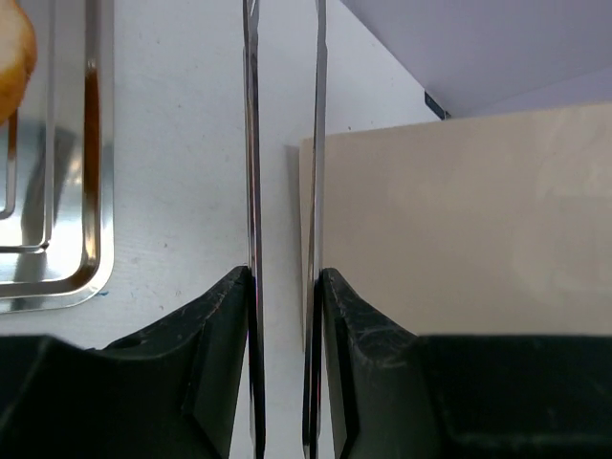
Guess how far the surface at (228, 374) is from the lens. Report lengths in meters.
Around 0.111 m.
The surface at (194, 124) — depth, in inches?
It's 14.9 in away.
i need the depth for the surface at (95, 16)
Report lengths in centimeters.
That's 31.6 cm.
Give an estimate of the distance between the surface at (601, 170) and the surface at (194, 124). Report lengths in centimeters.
approx 36.7 cm
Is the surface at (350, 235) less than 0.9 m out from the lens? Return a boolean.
True
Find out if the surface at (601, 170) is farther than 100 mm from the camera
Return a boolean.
True
